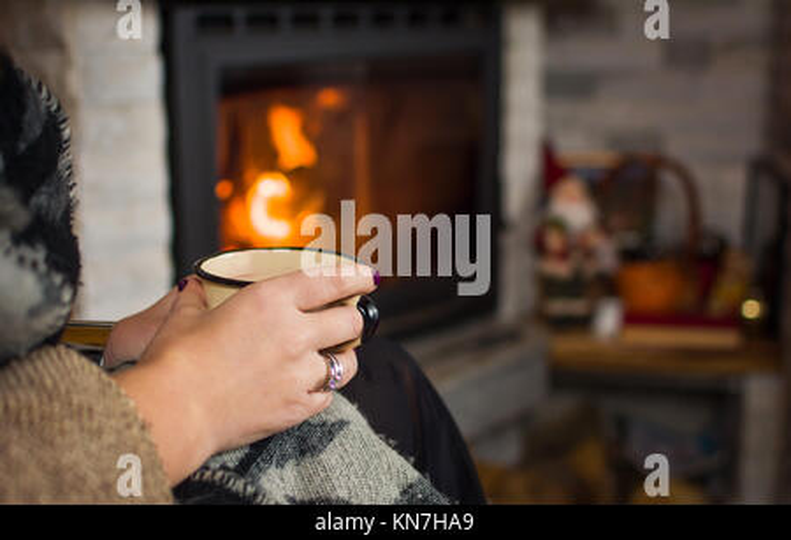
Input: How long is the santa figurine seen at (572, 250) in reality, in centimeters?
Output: 29.9 cm.
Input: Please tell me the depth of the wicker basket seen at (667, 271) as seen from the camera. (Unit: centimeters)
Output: 312.2 cm.
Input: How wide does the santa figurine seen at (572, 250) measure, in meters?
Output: 0.159 m.
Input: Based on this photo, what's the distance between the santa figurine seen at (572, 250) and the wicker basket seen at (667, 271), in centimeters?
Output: 21.7 cm.
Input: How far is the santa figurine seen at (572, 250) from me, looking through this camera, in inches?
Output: 121.1 in.
